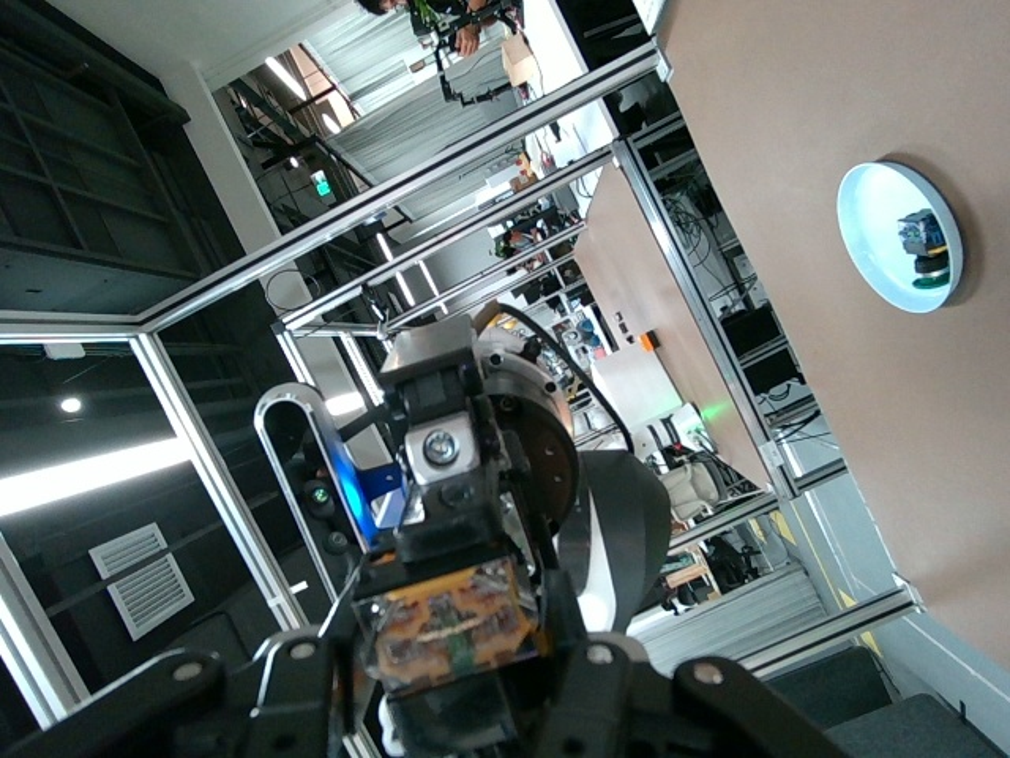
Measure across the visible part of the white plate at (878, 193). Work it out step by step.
Physical span ~ 17.8 cm
Edges: (866, 165), (937, 307)
Span in the image = sqrt((937 - 866)**2 + (307 - 165)**2) = 159 px
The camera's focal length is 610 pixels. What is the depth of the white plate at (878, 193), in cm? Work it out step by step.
Depth = focal length * physical span / span in the image = 610 * 17.8 / 159 = 68.3 cm
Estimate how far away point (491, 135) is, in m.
1.170
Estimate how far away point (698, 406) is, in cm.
241.3
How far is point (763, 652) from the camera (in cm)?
121.9
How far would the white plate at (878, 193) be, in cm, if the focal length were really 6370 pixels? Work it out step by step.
Depth = focal length * physical span / span in the image = 6370 * 17.8 / 159 = 713.1 cm
